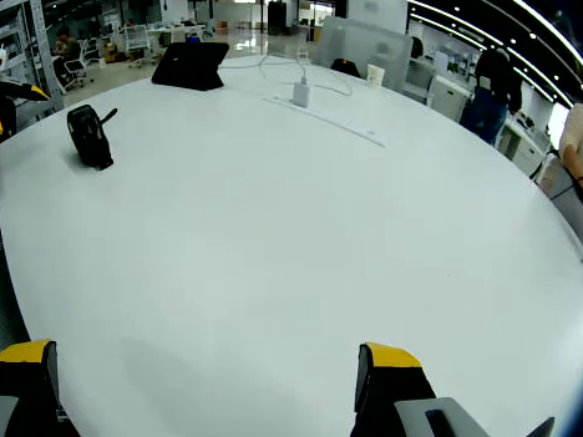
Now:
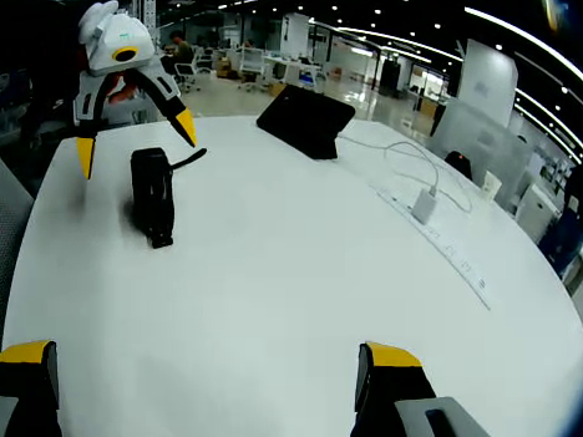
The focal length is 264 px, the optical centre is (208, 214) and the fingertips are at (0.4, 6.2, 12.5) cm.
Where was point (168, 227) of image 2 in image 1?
[107, 153]
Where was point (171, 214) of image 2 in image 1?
[107, 146]
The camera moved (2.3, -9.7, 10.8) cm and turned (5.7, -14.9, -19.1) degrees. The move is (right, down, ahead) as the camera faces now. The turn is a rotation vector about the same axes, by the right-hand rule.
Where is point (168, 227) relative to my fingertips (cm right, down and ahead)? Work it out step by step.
In image 1: (107, 153)
Lens distortion: too large to triangulate
Depth ≈ 30.0 cm
Right of the camera = (x - centre x) · depth / focal length = (168 - 208) · 30.0 / 264 = -4.5 cm
Down from the camera = (y - centre y) · depth / focal length = (227 - 214) · 30.0 / 264 = 1.5 cm
From the fingertips = (right, down, depth) - fingertips = (-4.5, 1.5, 30.0) - (0.4, 6.2, 12.5) = (-4.9, -4.7, 17.5) cm
Between the fingers? no
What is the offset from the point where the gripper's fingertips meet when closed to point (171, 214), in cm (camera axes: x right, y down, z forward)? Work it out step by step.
In image 1: (107, 146)
Lens distortion: too large to triangulate
Depth ≈ 30.1 cm
Right of the camera = (x - centre x) · depth / focal length = (171 - 208) · 30.1 / 264 = -4.2 cm
Down from the camera = (y - centre y) · depth / focal length = (214 - 214) · 30.1 / 264 = 0.0 cm
From the fingertips = (right, down, depth) - fingertips = (-4.2, 0.0, 30.1) - (0.4, 6.2, 12.5) = (-4.6, -6.2, 17.6) cm
Between the fingers? no
